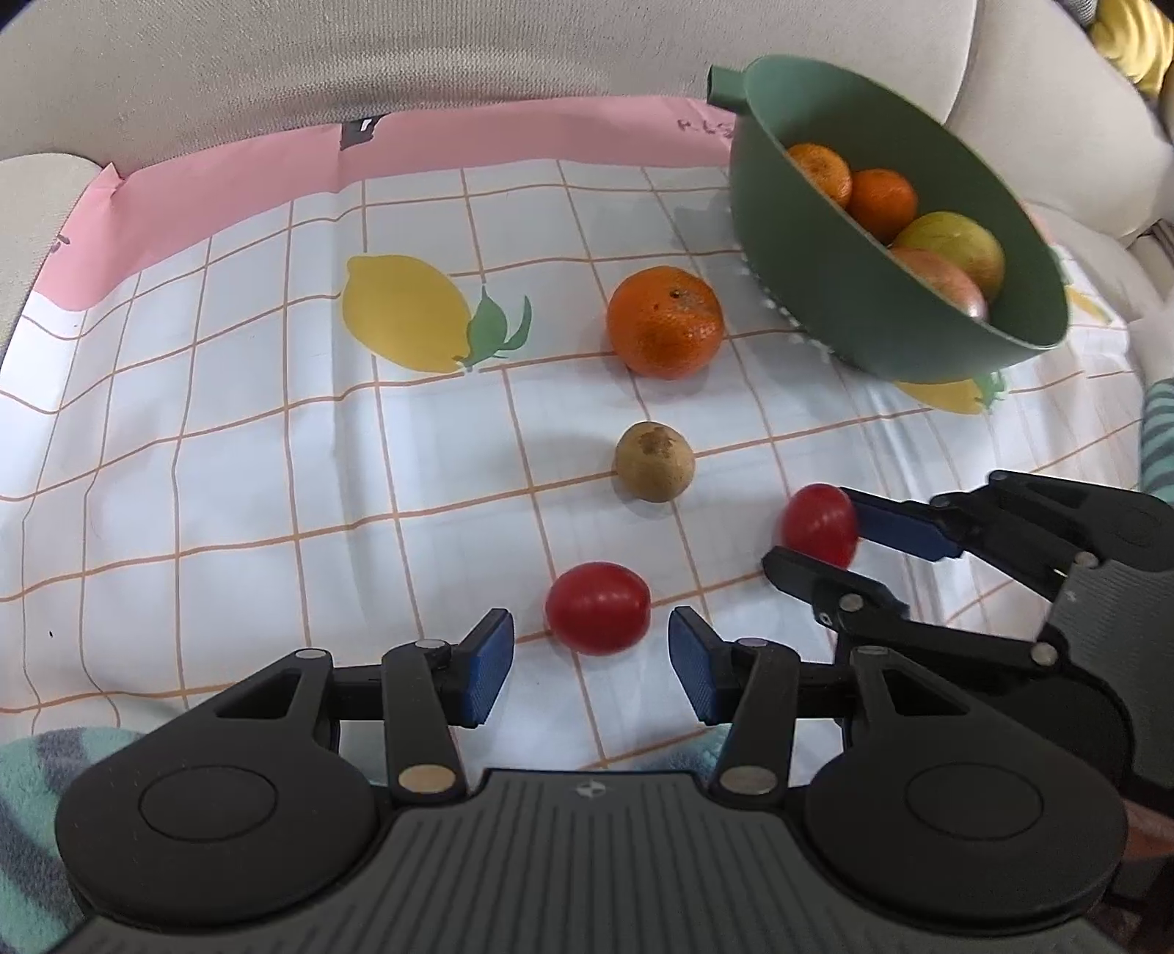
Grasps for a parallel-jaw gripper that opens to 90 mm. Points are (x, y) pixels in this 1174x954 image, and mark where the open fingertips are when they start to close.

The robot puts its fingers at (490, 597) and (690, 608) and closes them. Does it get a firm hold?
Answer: Yes

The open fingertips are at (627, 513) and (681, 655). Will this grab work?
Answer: No

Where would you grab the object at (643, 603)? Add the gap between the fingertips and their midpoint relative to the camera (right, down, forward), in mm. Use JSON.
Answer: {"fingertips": [[559, 541], [627, 683]], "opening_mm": 53, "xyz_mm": [1, 40, 177]}

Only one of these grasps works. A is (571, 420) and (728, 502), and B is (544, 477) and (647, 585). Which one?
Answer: A

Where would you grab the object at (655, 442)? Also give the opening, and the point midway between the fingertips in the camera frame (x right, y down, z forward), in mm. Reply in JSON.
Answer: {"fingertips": [[593, 426], [699, 517]], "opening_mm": 51, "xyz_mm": [20, -7, 196]}

